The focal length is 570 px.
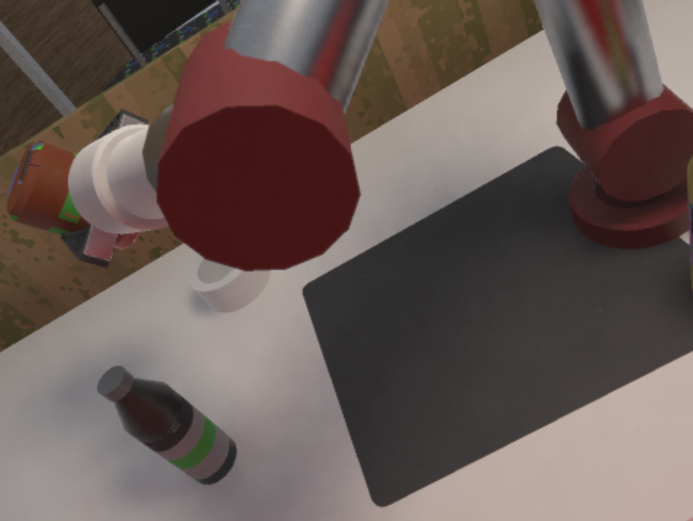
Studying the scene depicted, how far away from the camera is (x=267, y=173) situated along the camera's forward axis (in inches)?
9.86

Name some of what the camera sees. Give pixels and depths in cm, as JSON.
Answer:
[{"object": "bottle", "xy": [170, 425], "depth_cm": 53.0}]

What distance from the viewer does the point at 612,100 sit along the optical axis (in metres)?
0.479

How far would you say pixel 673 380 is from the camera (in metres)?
0.474

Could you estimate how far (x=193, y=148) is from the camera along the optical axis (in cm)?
23.8

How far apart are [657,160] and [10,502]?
822mm

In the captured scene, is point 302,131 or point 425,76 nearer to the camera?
point 302,131

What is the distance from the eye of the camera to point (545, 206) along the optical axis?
0.658 meters

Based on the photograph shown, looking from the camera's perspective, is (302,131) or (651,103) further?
(651,103)

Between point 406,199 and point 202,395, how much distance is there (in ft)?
1.203

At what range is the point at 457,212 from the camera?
714 mm

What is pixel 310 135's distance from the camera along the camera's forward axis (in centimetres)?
24.0

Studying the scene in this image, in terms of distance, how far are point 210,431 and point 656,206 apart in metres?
0.489

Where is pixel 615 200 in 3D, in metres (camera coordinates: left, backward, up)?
(-0.262, -0.566, 0.058)

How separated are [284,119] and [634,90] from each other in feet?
1.187

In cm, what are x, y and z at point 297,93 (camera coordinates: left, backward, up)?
(2.1, -24.7, 7.2)

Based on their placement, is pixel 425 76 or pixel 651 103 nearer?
pixel 651 103

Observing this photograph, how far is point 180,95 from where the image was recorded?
0.275 metres
